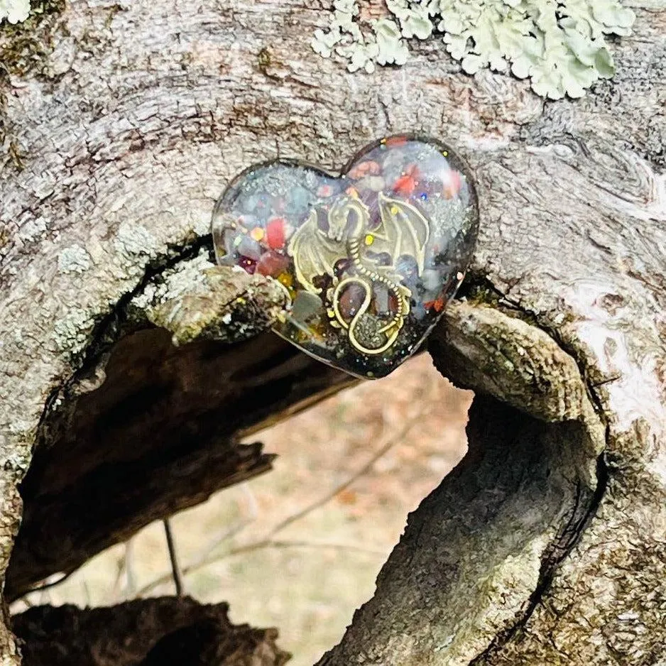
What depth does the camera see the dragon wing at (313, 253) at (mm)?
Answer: About 311mm.
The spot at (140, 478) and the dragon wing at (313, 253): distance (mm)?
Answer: About 124mm.
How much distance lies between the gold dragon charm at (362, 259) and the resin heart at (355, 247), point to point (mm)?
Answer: About 3mm.
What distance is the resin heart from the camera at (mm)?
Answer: About 312mm.
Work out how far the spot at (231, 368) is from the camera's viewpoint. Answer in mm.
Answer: About 410mm.
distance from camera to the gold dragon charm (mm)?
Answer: About 312mm.
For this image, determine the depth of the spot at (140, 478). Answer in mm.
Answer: About 414mm.
